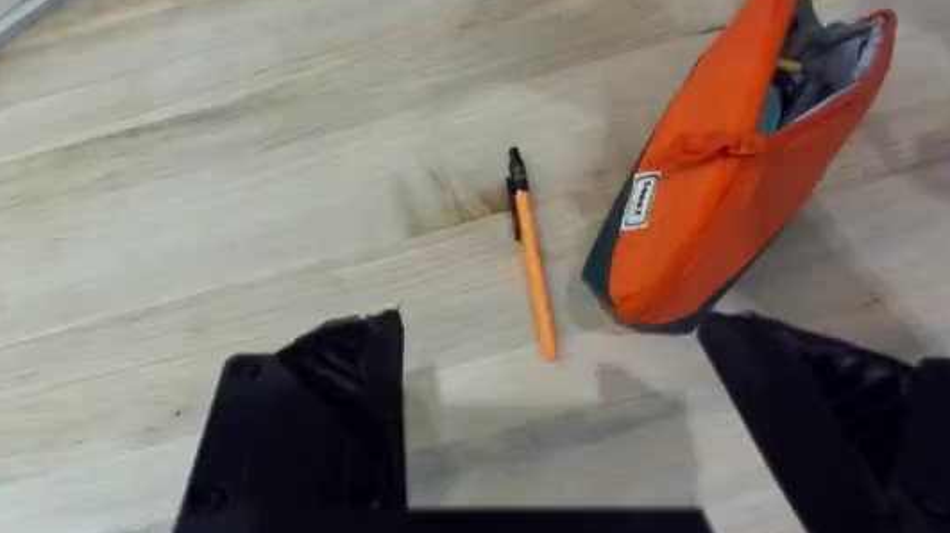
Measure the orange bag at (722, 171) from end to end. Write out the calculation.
True span ≈ 23.0 cm
Opposite edges: (620, 321), (821, 29)
Span in pixels = sqrt((821 - 620)^2 + (321 - 29)^2) = 354 px
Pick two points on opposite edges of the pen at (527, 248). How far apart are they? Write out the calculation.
True span ≈ 14.4 cm
Opposite edges: (510, 149), (548, 360)
Span in pixels = sqrt((548 - 510)^2 + (360 - 149)^2) = 214 px
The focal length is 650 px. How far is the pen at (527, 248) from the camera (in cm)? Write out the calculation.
Depth = focal length * true span / span in pixels = 650 * 14.4 / 214 = 43.7 cm
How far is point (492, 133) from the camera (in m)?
0.454
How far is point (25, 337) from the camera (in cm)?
44.5
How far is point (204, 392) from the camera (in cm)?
42.6
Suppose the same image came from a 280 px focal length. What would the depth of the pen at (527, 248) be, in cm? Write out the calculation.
Depth = focal length * true span / span in pixels = 280 * 14.4 / 214 = 18.8 cm
